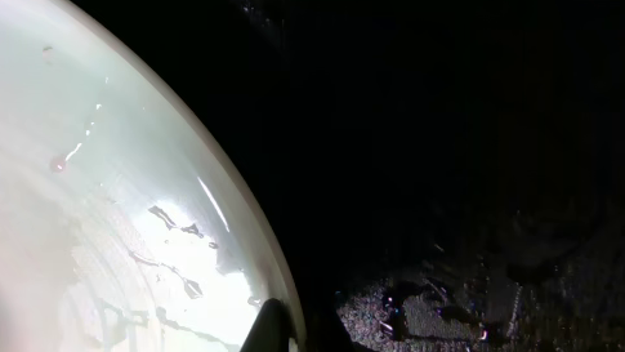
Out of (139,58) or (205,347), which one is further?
(205,347)

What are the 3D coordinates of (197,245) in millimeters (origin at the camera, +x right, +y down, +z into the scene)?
(-27, 16, 97)

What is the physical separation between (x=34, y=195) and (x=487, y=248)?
10.6 cm

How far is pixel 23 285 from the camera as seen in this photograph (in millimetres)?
106

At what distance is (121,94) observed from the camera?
0.281 feet

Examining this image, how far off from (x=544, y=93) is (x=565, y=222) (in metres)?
0.028

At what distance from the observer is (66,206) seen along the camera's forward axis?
97 millimetres

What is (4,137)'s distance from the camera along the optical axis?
92 millimetres

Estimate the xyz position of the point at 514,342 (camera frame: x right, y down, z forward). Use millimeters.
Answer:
(47, 39, 101)

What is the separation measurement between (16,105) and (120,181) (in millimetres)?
28

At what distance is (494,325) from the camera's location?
0.100 metres

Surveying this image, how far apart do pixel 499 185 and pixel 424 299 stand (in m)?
0.031

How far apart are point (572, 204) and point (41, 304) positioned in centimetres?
13.1

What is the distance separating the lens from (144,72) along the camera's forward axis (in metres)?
0.084

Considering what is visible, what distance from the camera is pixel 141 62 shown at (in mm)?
84

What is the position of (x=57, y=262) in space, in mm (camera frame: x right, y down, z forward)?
(-66, 22, 103)

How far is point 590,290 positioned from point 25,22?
0.133 meters

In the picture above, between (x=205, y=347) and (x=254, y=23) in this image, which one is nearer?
(x=254, y=23)

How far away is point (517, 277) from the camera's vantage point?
95 millimetres

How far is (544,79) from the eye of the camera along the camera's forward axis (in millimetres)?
81
